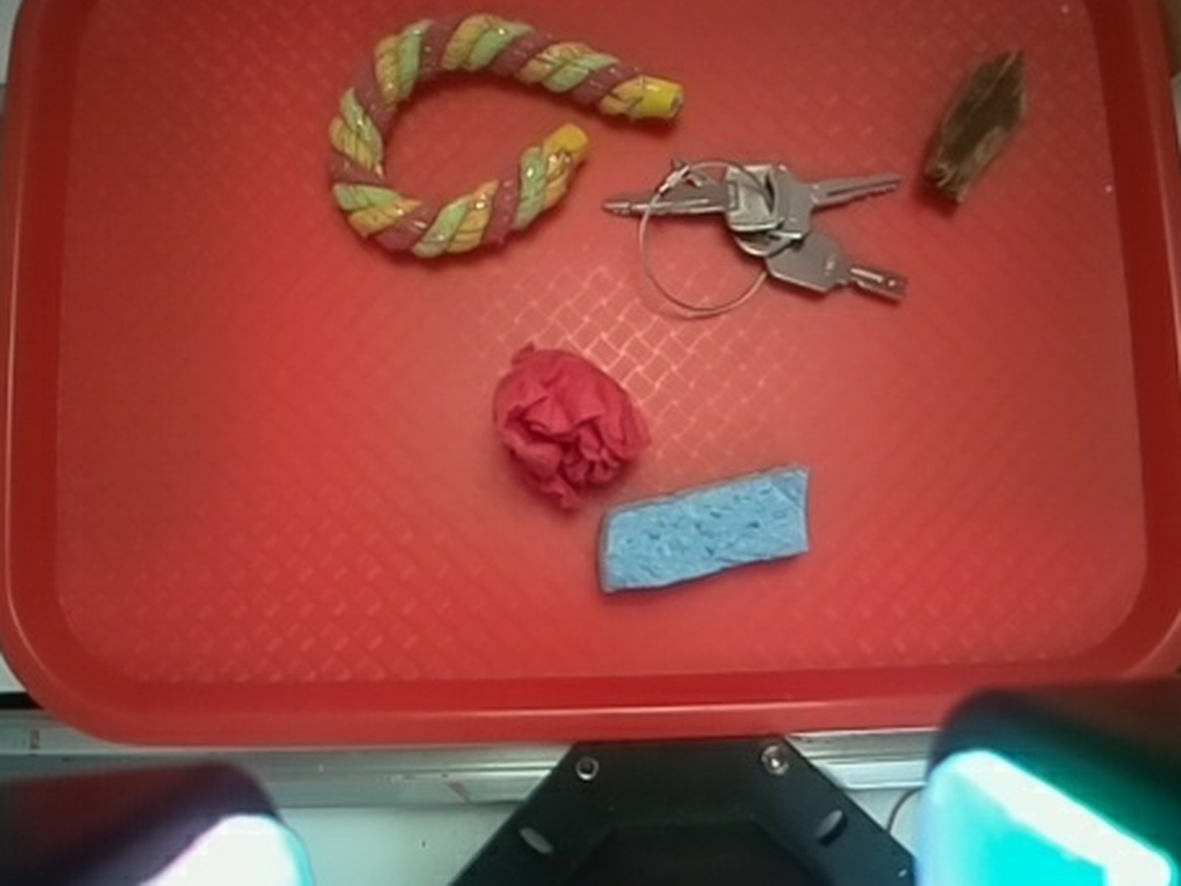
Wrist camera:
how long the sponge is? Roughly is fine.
7 centimeters

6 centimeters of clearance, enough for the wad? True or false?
true

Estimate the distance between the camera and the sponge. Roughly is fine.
27 centimeters

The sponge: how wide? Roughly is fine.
3 centimeters

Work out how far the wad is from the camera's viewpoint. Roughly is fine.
25 centimeters

